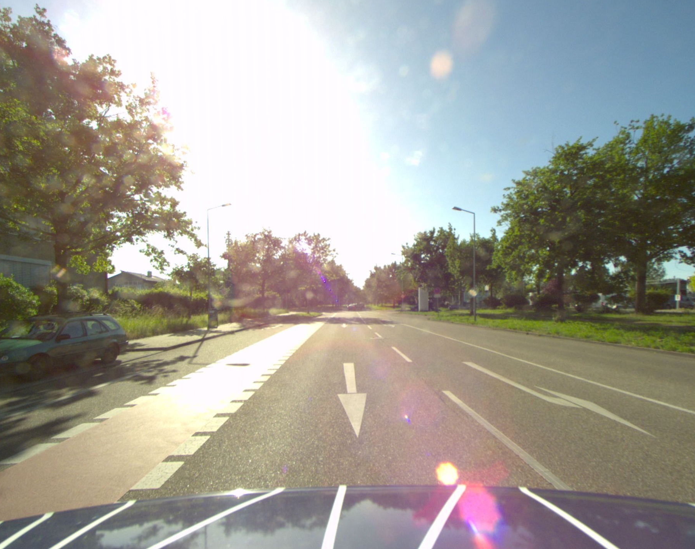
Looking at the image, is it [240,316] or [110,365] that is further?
[240,316]

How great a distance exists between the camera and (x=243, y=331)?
22.5 m

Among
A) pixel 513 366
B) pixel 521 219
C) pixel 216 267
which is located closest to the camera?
pixel 513 366

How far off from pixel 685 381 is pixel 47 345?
14.1 metres

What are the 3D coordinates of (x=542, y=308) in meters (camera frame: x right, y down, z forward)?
(20.95, 3.76, 37.98)

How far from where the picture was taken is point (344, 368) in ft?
28.4

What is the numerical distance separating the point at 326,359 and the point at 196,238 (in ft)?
44.5

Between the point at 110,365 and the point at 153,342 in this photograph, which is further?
the point at 153,342

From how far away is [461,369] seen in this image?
8.43 m

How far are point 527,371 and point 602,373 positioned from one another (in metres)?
1.68

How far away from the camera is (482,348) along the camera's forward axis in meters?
12.4

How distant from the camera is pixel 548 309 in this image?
36.6 m

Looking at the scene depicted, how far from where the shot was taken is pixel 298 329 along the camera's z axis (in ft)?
71.7

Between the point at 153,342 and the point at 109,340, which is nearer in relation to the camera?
the point at 109,340

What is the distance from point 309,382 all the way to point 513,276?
19.1 meters

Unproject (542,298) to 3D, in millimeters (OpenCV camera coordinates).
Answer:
(20640, 2670, 37587)

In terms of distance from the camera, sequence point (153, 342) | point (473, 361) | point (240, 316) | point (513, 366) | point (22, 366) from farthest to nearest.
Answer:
point (240, 316) > point (153, 342) > point (473, 361) > point (513, 366) > point (22, 366)

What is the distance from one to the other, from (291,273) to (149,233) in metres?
25.8

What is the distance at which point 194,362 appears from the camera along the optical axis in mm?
10528

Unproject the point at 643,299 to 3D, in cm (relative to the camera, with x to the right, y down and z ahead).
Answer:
(2038, 176, 2451)

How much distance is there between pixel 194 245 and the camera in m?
19.9

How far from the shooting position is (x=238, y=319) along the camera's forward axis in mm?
30886

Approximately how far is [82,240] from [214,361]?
32.0ft
